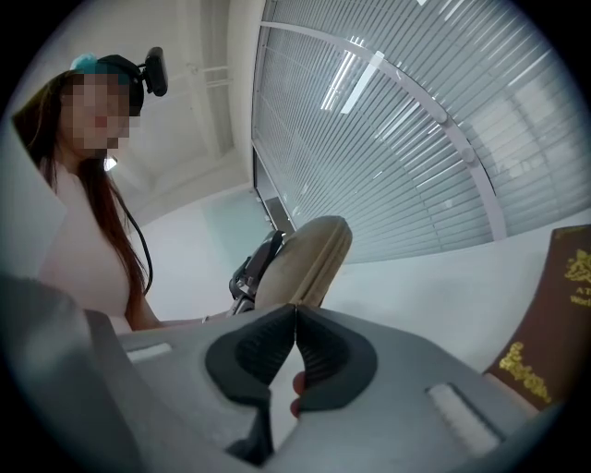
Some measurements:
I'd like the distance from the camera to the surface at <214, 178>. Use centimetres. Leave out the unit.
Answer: 219.5
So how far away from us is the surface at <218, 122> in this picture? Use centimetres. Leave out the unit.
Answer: 182.2
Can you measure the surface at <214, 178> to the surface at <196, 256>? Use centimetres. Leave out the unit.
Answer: 139.2
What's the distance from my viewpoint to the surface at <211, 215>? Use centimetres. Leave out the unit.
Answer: 200.2
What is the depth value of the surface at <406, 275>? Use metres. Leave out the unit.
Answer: 0.300
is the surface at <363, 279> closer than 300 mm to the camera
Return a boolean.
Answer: False
